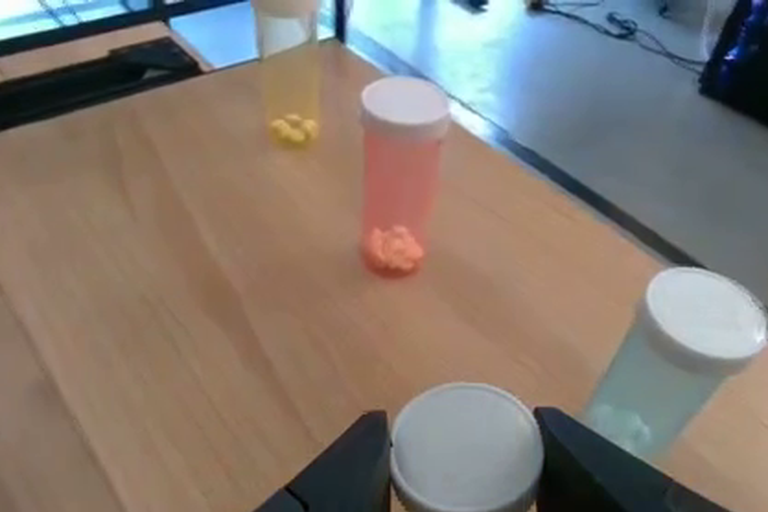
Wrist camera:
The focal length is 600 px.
1. the pink bottle seen at [404, 102] how wide
2.3 cm.
2. How far does the pink bottle seen at [404, 102] extend at its longest?
A. 3.0 cm
B. 28.0 cm
C. 6.4 cm
D. 13.4 cm
C.
3. The white cap seen at [468, 453] or the yellow bottle seen at [293, 54]: which one is nearer the camera?
A. the white cap
B. the yellow bottle
A.
4. What's the distance from my viewpoint to the pink bottle seen at [404, 102]?
A. 8.0 cm
B. 16.9 cm
B.
